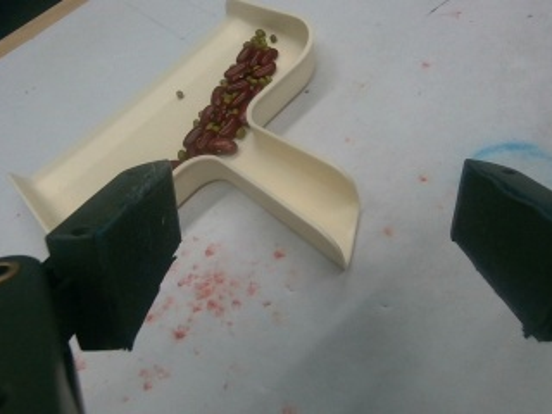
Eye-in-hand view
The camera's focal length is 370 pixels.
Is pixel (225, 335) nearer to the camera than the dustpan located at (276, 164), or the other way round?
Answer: Pixel (225, 335)
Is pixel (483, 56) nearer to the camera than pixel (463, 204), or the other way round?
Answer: Pixel (463, 204)
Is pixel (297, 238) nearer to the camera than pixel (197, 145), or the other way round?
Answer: Pixel (297, 238)
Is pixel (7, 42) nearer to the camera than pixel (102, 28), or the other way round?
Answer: Pixel (102, 28)
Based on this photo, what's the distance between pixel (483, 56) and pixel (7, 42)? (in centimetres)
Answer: 44.1 cm
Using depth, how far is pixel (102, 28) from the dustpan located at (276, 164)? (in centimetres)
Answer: 23.4 cm
